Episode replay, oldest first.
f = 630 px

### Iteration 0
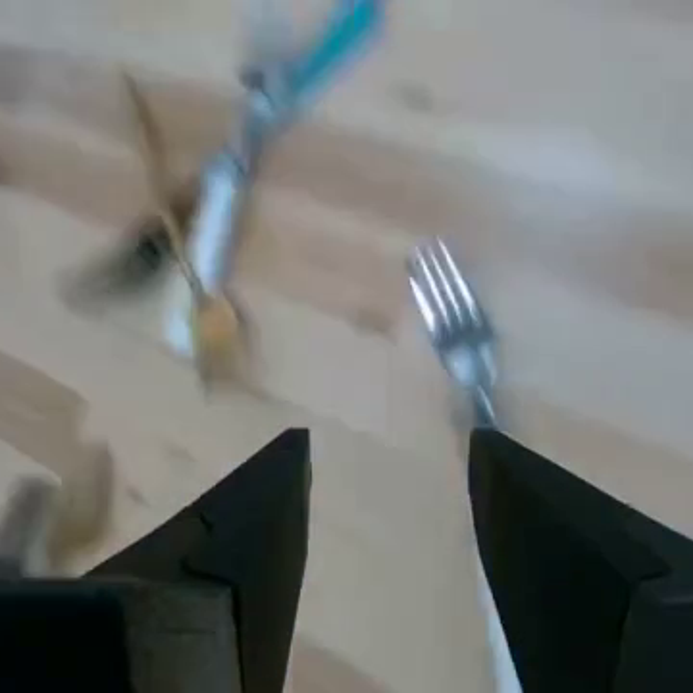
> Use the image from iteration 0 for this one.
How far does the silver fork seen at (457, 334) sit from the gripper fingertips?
158 millimetres

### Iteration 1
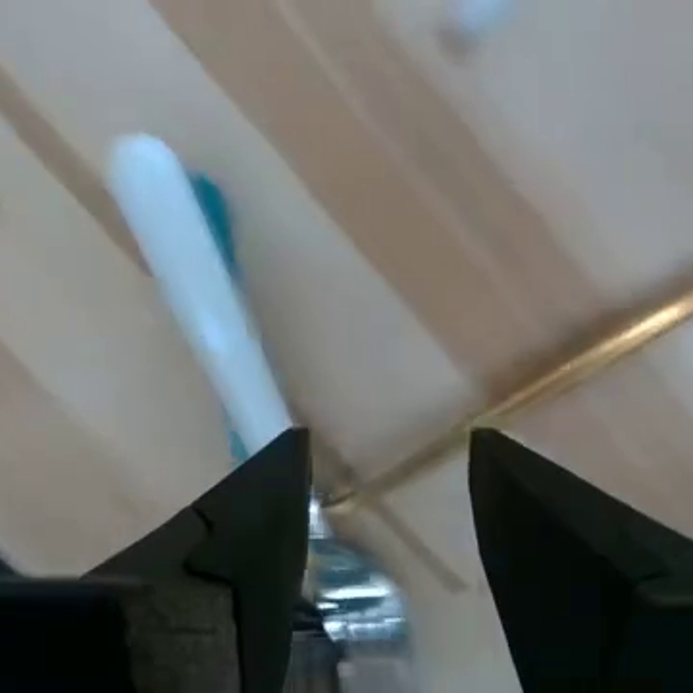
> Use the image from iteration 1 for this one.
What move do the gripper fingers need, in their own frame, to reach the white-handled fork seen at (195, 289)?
left: 43 millimetres, then up: 17 millimetres, then forward: 47 millimetres
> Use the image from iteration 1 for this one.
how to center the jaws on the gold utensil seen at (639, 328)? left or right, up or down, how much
right: 61 millimetres, then up: 9 millimetres
